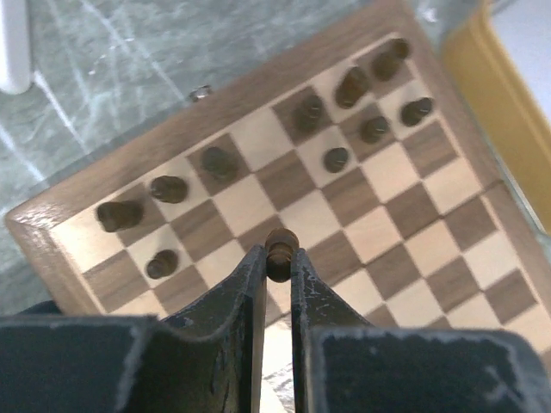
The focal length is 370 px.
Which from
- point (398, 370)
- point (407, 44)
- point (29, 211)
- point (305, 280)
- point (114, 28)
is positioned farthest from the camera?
point (114, 28)

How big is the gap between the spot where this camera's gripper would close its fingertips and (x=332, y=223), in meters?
0.096

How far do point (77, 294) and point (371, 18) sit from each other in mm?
254

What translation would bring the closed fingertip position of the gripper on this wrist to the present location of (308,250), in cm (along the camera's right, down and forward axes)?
(1.9, 1.0, 8.9)

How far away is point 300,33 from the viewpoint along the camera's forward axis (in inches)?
10.20

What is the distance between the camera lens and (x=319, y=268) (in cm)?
23.9

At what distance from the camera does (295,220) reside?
9.36 inches

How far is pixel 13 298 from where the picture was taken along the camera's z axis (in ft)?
0.850

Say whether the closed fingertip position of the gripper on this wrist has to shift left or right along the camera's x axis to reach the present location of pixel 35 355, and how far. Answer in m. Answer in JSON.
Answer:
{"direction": "left", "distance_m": 0.024}

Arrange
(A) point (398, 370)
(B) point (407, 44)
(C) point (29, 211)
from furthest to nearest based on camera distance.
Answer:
(C) point (29, 211)
(B) point (407, 44)
(A) point (398, 370)

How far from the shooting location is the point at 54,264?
0.234 m

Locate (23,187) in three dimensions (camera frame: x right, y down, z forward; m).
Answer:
(-0.168, -0.013, 0.257)

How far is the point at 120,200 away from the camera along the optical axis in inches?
9.23

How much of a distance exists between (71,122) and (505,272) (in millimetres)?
311

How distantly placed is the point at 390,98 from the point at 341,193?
0.069 metres

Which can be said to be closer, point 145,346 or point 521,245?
point 145,346

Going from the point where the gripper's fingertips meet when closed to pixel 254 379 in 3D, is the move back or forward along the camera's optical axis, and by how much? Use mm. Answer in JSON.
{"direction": "back", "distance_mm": 69}

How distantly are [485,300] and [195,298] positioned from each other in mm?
194

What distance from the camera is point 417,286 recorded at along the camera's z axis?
241 mm

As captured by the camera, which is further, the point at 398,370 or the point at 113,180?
the point at 113,180

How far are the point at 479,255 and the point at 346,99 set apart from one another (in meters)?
0.137

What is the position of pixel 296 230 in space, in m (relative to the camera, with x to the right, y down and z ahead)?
(0.014, 0.015, 0.238)

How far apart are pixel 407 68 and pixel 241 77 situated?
10.8cm

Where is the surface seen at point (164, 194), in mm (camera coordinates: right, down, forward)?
(-58, -6, 201)

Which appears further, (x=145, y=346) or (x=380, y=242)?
(x=380, y=242)

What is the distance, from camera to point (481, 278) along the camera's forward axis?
24.3 centimetres

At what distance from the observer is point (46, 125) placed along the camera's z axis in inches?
10.08
